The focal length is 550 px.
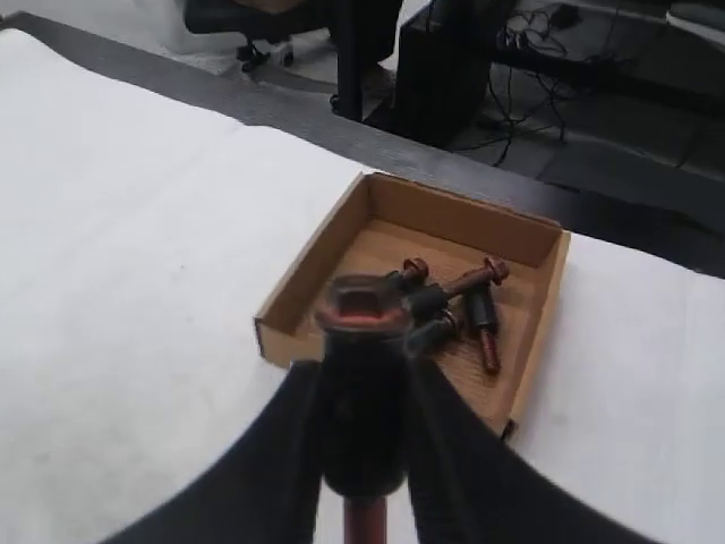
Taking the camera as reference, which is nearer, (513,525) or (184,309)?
(513,525)

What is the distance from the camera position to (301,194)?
0.48 meters

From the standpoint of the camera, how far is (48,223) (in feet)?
1.46

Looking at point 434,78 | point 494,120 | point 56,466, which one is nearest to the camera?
point 56,466

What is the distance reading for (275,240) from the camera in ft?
1.43

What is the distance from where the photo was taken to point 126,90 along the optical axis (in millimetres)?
591

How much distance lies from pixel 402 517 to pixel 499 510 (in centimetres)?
25.3

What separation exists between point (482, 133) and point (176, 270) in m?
1.45

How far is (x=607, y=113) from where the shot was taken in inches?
70.97

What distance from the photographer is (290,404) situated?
0.10 meters

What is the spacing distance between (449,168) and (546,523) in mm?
458

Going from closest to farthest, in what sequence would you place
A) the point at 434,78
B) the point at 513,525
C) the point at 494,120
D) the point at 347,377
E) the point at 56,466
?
1. the point at 513,525
2. the point at 347,377
3. the point at 56,466
4. the point at 434,78
5. the point at 494,120

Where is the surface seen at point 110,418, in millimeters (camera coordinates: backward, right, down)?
(-324, -146, 99)

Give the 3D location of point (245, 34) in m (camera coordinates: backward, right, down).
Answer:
(-1.382, -0.291, -0.526)

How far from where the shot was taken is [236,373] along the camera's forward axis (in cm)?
34.8

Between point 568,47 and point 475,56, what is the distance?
18.03 inches

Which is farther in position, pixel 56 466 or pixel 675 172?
pixel 675 172

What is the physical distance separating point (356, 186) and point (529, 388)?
0.619 ft

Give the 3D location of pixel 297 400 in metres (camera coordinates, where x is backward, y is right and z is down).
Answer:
(-0.096, -0.011, 0.027)

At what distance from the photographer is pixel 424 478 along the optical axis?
0.10m

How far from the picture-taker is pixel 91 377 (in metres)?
0.34

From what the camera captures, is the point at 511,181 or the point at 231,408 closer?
the point at 231,408

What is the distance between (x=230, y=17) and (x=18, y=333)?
1156 mm
